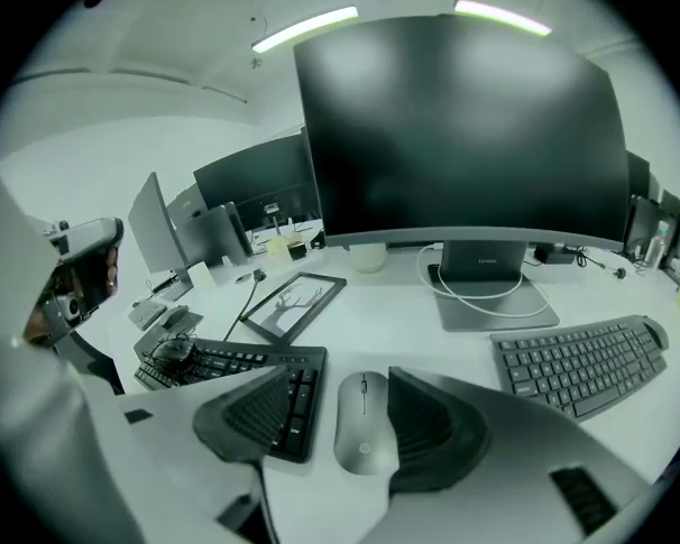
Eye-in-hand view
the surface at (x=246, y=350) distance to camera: 226 mm.
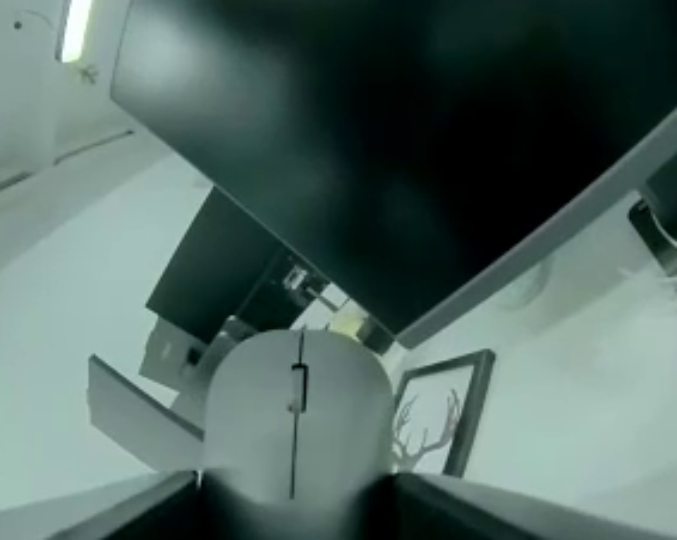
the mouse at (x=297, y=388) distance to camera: 104 mm.
